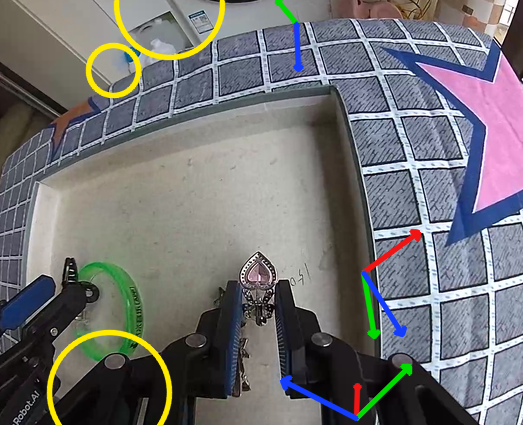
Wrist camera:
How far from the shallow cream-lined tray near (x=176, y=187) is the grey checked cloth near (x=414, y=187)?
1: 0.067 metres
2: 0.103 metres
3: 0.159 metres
3
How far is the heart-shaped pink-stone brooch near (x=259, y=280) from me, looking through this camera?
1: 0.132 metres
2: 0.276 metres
1
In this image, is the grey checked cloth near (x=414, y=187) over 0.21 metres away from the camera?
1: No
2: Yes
1
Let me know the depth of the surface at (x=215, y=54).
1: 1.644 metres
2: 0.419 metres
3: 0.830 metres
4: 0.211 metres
4
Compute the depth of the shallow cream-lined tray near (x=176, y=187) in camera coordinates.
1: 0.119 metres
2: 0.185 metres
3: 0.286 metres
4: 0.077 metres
2
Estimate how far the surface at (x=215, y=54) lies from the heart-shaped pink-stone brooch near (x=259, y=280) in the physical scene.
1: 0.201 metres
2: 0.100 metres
1
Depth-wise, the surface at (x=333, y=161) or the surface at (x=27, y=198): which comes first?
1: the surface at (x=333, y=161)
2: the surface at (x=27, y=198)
1
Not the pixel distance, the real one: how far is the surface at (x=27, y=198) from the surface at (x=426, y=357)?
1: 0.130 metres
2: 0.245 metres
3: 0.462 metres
3
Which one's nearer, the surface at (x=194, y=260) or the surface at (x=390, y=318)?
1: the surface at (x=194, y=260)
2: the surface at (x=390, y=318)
2
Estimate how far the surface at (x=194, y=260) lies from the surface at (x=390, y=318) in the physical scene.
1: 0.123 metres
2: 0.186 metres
1
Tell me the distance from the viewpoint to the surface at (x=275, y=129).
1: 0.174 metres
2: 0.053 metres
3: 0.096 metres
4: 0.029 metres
1
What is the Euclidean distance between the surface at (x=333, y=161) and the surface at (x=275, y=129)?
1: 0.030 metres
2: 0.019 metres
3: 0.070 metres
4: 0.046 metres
4
